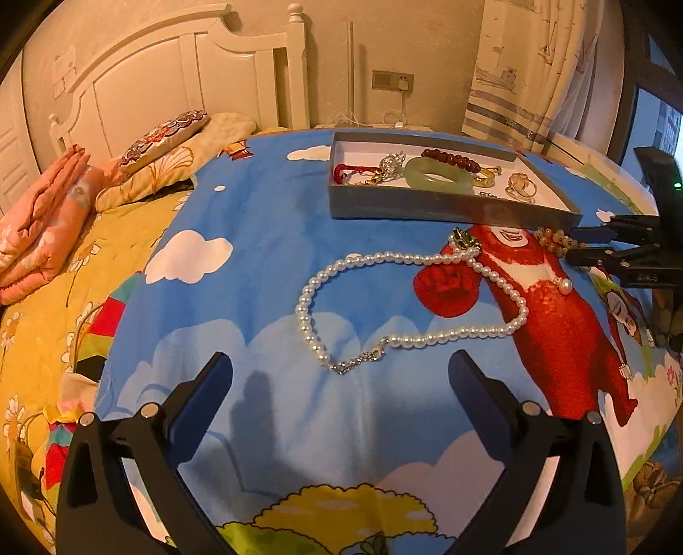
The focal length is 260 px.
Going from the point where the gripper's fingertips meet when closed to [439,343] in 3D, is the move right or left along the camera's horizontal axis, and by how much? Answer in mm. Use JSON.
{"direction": "right", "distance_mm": 57}

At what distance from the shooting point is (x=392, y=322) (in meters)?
0.152

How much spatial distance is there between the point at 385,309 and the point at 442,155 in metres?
0.210

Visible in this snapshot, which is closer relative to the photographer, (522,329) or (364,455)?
(364,455)

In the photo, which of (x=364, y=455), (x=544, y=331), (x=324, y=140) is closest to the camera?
(x=364, y=455)

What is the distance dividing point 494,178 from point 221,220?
319 millimetres

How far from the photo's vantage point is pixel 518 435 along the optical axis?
0.055 meters

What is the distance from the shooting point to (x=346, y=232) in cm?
21.0

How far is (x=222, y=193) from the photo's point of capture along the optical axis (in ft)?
0.813

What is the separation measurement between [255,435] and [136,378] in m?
0.086

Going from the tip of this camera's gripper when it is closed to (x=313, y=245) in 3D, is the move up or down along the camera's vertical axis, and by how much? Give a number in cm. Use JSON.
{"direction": "up", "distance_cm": 6.2}

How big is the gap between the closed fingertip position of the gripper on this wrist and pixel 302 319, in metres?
0.032

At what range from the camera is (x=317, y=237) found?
20.5 centimetres

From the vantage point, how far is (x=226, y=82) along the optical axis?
2.496 ft

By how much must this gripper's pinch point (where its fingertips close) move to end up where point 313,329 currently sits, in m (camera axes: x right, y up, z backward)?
(-0.015, 0.007, -0.019)

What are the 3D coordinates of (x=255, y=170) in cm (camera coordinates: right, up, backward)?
(-10.4, 13.5, -29.0)

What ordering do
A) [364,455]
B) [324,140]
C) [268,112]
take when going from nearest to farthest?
[364,455] → [324,140] → [268,112]

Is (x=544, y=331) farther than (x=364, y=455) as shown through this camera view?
Yes

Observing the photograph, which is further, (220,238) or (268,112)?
(268,112)

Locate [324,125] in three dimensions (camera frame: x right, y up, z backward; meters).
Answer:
(-0.066, 0.643, -0.954)

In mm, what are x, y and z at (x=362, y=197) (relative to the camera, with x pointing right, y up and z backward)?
(17, 68, -205)

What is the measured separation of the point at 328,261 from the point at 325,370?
0.268 ft

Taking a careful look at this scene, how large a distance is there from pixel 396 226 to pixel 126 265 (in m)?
0.546

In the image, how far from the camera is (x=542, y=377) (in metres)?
0.120

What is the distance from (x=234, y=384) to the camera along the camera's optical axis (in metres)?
0.124

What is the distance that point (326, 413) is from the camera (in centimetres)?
11.6

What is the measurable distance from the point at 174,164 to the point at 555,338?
89.1cm
